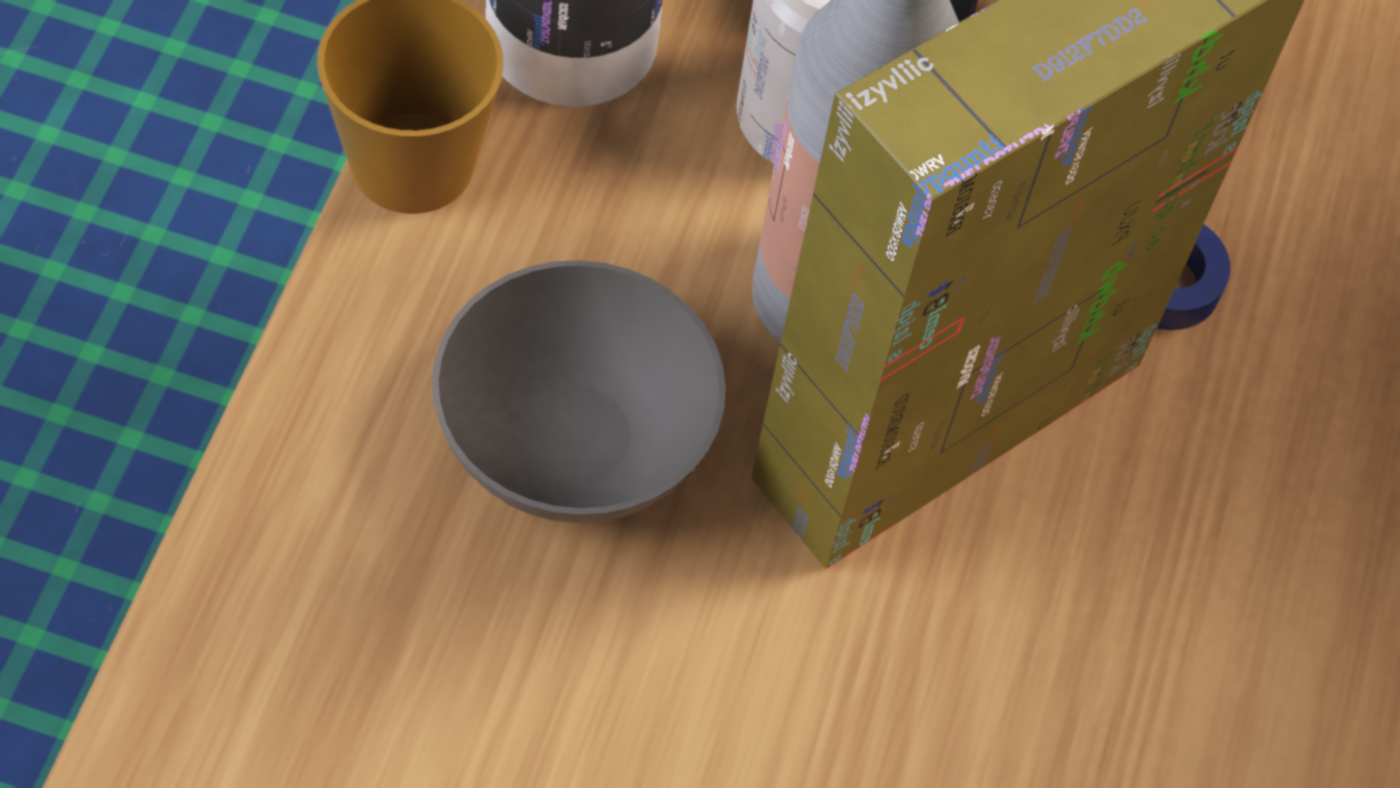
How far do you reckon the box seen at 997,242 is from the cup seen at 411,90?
0.39 m
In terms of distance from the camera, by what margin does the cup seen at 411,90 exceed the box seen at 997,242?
0.28 m
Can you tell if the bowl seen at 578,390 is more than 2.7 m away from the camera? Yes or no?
No
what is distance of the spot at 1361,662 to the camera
1.21 m
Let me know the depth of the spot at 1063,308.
1.14 m
